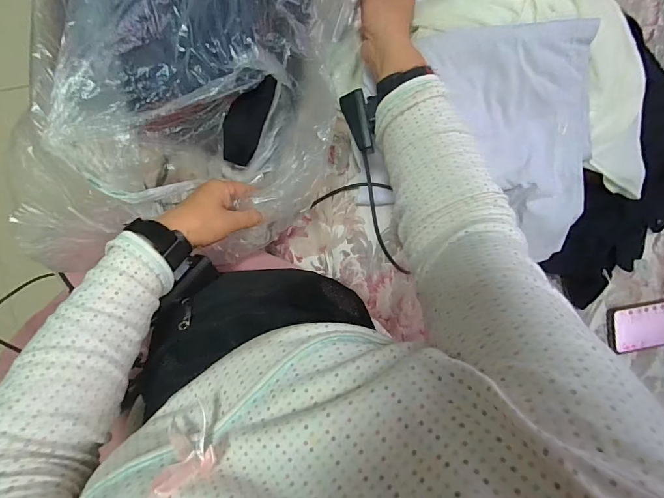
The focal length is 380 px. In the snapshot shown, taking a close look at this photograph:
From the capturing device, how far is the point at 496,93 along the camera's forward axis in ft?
1.55

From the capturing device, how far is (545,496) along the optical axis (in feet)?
0.55

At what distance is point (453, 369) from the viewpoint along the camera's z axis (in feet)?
0.71

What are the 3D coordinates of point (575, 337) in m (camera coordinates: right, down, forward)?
(0.140, 0.051, 0.223)

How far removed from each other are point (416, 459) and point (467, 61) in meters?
0.44

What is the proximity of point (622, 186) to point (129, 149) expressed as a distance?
610 mm

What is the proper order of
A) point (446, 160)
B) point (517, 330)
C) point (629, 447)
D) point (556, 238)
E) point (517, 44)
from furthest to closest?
point (556, 238), point (517, 44), point (446, 160), point (517, 330), point (629, 447)

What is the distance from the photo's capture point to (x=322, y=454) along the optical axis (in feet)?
0.70

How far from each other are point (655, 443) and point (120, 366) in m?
0.35

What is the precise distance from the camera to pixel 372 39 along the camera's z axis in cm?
41.9

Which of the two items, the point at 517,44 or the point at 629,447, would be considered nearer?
the point at 629,447

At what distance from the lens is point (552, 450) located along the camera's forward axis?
0.546 ft

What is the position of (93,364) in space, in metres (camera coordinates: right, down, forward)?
(-0.187, 0.090, 0.289)

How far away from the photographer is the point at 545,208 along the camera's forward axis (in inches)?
19.28

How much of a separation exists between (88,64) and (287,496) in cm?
39.6

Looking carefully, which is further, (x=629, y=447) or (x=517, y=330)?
(x=517, y=330)

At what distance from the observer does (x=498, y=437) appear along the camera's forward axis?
18.9 cm

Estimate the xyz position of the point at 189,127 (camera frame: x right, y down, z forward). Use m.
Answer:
(-0.144, -0.122, 0.376)

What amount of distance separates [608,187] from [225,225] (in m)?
0.50

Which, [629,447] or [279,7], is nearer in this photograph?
[629,447]

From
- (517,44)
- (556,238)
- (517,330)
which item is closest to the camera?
(517,330)

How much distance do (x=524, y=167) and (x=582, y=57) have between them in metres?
0.14

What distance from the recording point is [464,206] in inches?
13.77
